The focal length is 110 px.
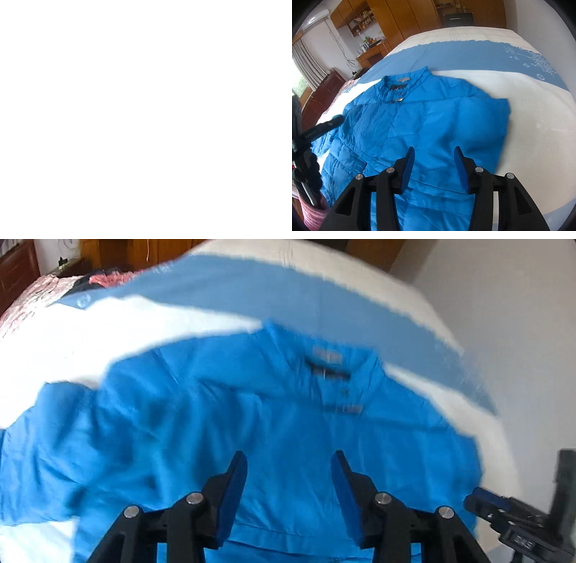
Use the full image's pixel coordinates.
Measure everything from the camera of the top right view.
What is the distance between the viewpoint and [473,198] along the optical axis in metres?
0.103

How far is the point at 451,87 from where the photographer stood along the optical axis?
20.7 cm

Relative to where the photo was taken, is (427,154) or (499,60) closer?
(427,154)

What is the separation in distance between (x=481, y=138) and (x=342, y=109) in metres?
0.563

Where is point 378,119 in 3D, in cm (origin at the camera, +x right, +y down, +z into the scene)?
(-12.0, -0.5, 21.4)

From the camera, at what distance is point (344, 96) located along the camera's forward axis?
17.79 inches

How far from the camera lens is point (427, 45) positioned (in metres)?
0.453

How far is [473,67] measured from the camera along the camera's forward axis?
0.254m

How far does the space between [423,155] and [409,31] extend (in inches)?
80.47

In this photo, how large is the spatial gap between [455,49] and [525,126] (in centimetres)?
35.8

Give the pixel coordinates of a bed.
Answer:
(532, 113)

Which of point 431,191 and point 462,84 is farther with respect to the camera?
point 462,84

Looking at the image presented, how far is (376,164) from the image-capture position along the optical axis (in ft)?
0.507

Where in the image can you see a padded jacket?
(416, 128)

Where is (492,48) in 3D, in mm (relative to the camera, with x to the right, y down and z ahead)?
(220, -276, 300)

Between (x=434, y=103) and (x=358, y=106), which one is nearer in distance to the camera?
(x=434, y=103)

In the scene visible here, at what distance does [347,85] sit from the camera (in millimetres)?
1429

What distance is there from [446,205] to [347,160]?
229 millimetres

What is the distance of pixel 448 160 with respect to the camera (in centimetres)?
13.1
